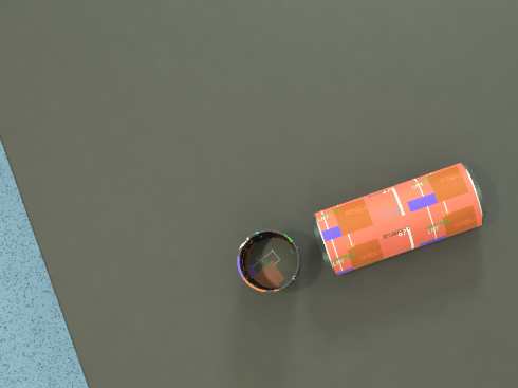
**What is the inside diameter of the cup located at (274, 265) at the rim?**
4.5 cm.

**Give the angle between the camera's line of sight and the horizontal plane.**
83°.

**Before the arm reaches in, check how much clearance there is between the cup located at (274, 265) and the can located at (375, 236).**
1.7 cm.

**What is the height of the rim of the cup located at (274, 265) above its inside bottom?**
5.9 cm.

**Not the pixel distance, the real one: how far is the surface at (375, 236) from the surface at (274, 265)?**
9.8 cm.

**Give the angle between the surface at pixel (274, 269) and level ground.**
0°.

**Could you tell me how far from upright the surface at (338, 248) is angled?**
72°.

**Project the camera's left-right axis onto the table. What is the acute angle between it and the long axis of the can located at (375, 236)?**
19°.

